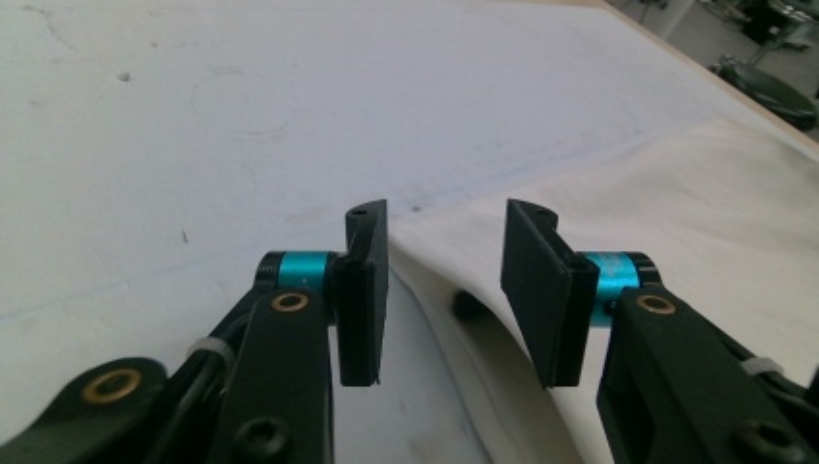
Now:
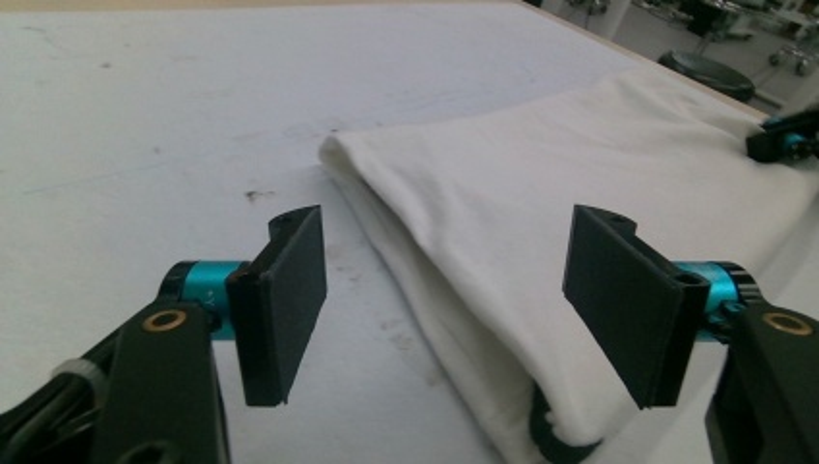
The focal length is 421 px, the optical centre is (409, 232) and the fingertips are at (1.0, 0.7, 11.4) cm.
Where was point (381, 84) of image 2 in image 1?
[468, 129]
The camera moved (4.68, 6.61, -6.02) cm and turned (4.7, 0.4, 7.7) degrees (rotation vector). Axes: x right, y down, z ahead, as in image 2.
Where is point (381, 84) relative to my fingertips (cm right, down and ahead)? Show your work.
Match in image 1: (468, 129)
Lens distortion: small
With the camera's turn undone = (468, 129) rotated by (-4.7, -0.4, -7.7) degrees = (452, 158)
Disparity in y = 158 - 84 = 74 px
Pixels from centre = 158 - 232 = -74 px
Depth = (focal length * move down - pixels from centre * move ahead) / disparity = (421 * 6.61 - (-74) * (-6.02)) / 74 = (2782.81 - 445.48) / 74 = 2337.33 / 74 = 31.6 cm
Right of the camera = (x - centre x) * depth / focal length = (381 - 409) * 31.6 / 421 = -2.1 cm
Down from the camera = (y - centre y) * depth / focal length = (84 - 232) * 31.6 / 421 = -11.1 cm
Offset = (right, down, depth) - fingertips = (-2.1, -11.1, 31.6) - (1.0, 0.7, 11.4) = (-3.1, -11.8, 20.2) cm
Between the fingers? no
